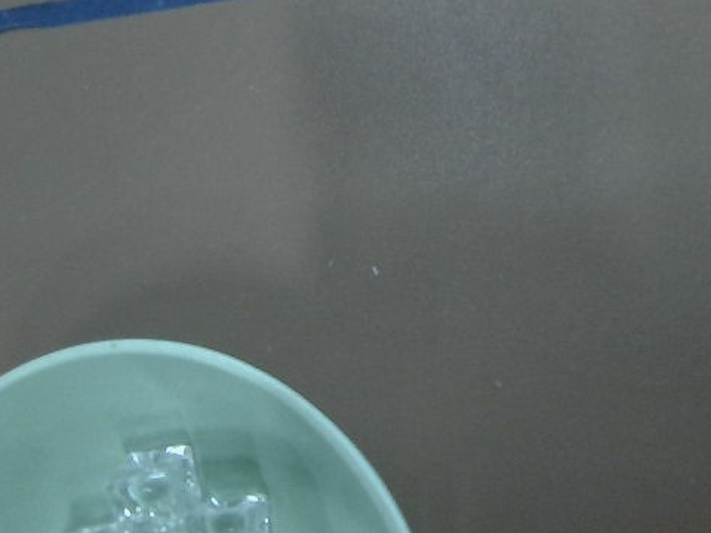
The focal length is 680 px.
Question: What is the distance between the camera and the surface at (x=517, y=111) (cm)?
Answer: Approx. 20.5 cm

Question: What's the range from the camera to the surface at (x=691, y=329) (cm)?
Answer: Approx. 18.4 cm

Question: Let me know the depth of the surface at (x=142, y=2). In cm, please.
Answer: Approx. 23.7 cm

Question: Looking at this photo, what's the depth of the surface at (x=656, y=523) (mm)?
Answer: Approx. 177 mm

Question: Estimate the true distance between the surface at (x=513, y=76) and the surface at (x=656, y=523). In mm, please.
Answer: Approx. 132 mm

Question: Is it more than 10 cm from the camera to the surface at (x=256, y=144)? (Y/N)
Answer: Y

